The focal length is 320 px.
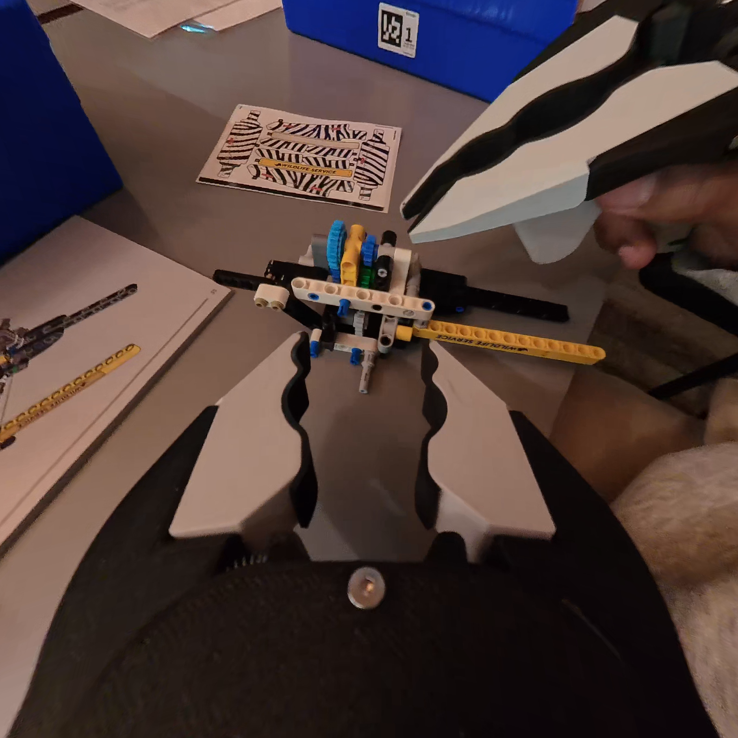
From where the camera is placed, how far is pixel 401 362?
0.612 ft

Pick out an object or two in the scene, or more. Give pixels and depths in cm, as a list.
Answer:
- long yellow beam [505,341]: 18.0 cm
- partly built lego model [354,288]: 15.5 cm
- blue bin [423,42]: 29.5 cm
- zebra-striped sticker sheet [301,157]: 26.1 cm
- open instruction booklet [96,361]: 17.4 cm

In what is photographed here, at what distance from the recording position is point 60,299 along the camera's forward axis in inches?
7.45

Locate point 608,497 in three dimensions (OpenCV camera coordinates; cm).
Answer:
(12.4, 6.6, 16.2)

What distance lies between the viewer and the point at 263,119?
0.277 meters

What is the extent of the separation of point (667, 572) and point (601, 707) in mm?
124

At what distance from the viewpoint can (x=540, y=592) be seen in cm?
4.9

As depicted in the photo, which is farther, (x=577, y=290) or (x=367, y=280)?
(x=577, y=290)

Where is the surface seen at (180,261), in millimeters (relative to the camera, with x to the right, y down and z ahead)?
(-123, -71, 209)

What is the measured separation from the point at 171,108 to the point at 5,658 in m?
0.371

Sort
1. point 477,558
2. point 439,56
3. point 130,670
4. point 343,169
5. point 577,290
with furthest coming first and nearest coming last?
point 439,56, point 343,169, point 577,290, point 477,558, point 130,670

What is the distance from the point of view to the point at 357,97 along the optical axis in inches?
11.85

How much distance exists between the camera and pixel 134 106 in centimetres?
27.6

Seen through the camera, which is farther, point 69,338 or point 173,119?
point 173,119

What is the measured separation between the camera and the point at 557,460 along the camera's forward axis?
7.6 centimetres

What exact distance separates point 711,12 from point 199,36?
430 mm

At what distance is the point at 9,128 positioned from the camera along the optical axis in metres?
0.170

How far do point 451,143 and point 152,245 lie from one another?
25.5 centimetres
